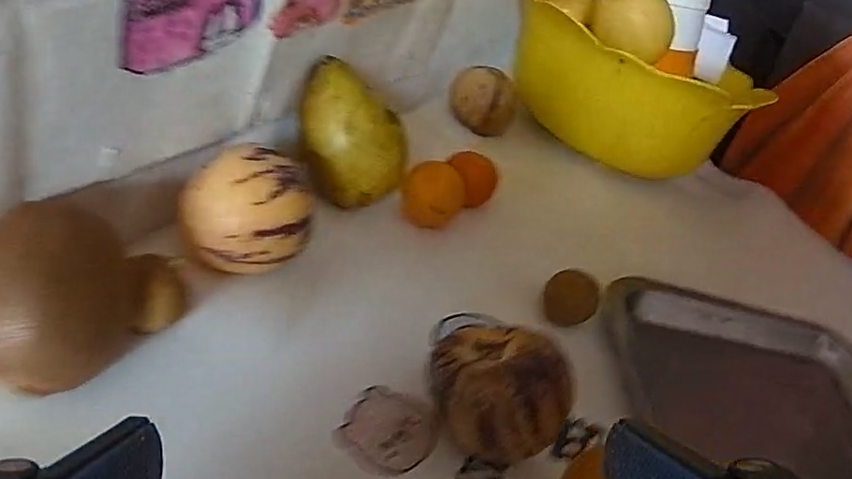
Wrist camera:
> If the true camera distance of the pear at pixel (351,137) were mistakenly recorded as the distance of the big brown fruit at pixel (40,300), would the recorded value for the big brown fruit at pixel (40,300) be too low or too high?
Too high.
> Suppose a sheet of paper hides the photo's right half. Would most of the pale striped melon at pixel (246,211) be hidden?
No.
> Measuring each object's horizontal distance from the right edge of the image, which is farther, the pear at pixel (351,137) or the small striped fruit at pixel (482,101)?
The pear.
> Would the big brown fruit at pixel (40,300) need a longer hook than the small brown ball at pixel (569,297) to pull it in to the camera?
No.
